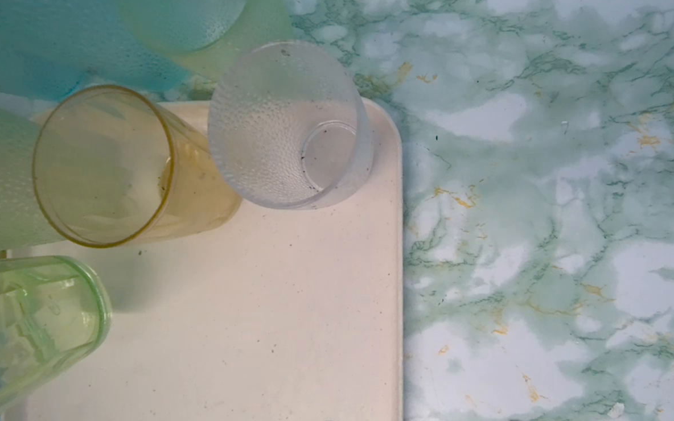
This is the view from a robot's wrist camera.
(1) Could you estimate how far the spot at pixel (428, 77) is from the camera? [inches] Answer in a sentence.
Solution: It's 9.8in away.
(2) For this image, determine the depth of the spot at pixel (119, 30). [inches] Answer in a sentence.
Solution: The camera is 9.2in from the spot at pixel (119, 30).
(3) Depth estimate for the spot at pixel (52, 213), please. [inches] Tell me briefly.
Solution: 8.7in, roughly.
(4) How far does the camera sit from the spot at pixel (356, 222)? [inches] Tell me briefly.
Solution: Roughly 9.9in from the viewpoint.
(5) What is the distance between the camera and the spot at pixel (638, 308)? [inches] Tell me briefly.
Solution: Looks like 7.9in.
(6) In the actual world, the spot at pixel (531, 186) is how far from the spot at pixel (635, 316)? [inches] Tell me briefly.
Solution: About 3.8in apart.
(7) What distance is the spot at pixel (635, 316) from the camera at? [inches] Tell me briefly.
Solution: About 7.9in from the camera.
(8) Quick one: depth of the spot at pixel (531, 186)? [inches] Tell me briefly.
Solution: About 8.8in from the camera.
